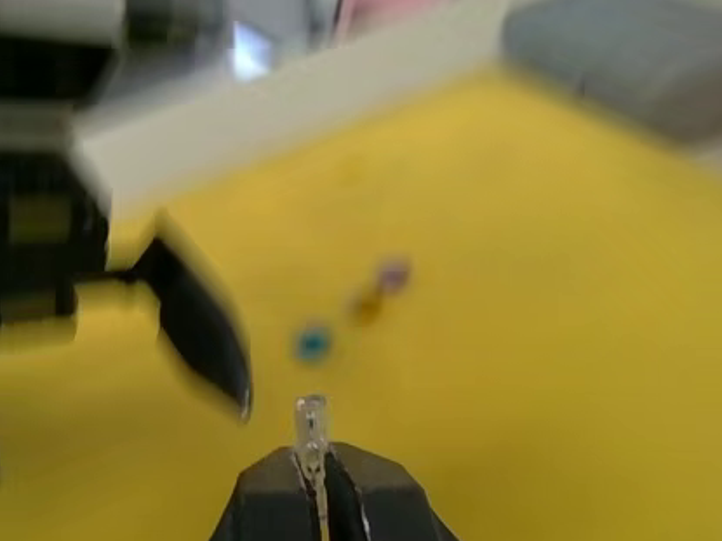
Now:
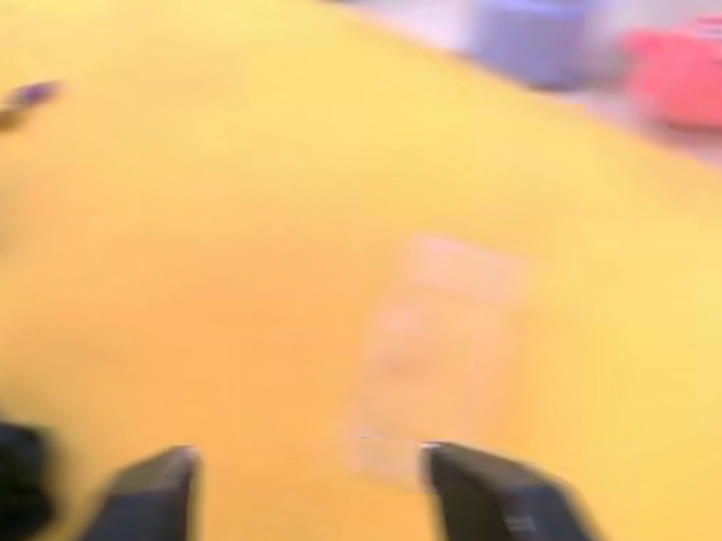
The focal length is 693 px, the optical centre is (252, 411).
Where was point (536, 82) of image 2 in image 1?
out of view
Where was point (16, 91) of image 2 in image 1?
[379, 274]
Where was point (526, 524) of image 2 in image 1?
on the gripper
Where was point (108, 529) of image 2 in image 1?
on the gripper
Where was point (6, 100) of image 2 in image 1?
[369, 283]
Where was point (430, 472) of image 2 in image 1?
on the gripper
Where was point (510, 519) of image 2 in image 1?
on the gripper
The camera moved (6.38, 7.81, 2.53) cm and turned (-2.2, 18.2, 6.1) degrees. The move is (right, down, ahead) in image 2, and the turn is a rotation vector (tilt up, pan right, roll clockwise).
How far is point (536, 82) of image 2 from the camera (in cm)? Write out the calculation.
In image 1: out of view, so can't triangulate
Depth ~ 41.2 cm
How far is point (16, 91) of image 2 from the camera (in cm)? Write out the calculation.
In image 1: (379, 274)
Lens distortion: small
With the camera's turn undone = (379, 274) rotated by (2.2, -18.2, -6.1) degrees = (141, 246)
Shift in y = 246 - 91 = 155 px
Pixels from centre = 246 - 411 = -165 px
Depth = (focal length * move down - pixels from centre * move ahead) / shift = (693 * 7.81 - (-165) * 2.53) / 155 = (5412.33 - (-417.45)) / 155 = 5829.78 / 155 = 37.6 cm
